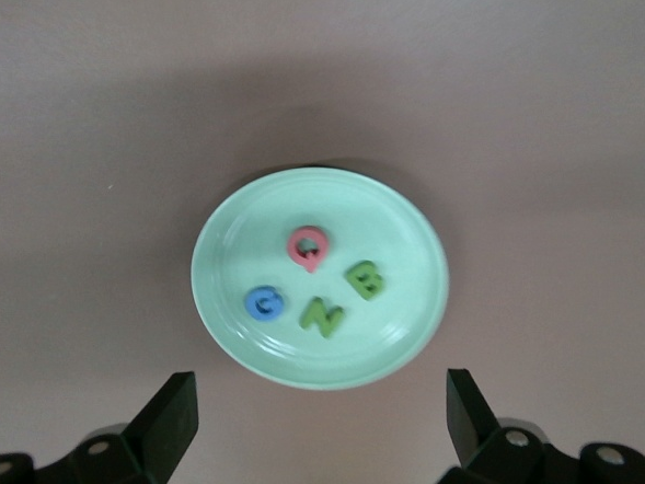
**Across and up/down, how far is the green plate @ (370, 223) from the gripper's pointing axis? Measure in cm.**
right: 2.9 cm, then up: 3.9 cm

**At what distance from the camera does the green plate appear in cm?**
around 33.5 cm

